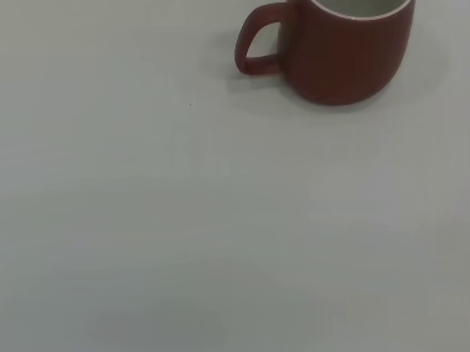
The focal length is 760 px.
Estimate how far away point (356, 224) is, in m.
0.528
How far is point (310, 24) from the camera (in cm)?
50.8
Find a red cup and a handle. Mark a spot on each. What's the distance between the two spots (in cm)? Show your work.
Red cup: at (345, 24), depth: about 49.1 cm
Handle: at (266, 15), depth: about 52.2 cm
Offset in the image plane: about 4.9 cm
Depth offset = 52.2 - 49.1 = 3.1 cm
Total distance = sqrt(offset in the image plane^2 + depth offset^2) = sqrt(4.9^2 + 3.1^2) = 5.8 cm
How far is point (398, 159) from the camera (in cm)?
55.0
